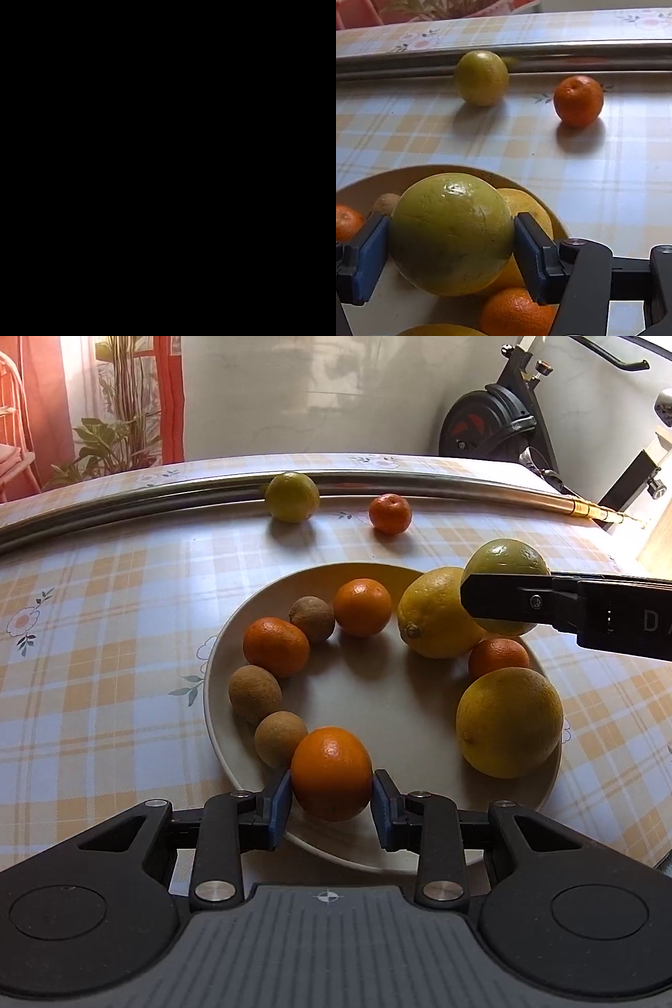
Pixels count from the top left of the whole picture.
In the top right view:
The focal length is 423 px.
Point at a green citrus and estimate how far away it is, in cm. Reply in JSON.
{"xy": [451, 241], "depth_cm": 12.9}
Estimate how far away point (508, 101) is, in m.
0.368
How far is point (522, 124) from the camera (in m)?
0.338
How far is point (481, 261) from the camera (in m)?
0.131
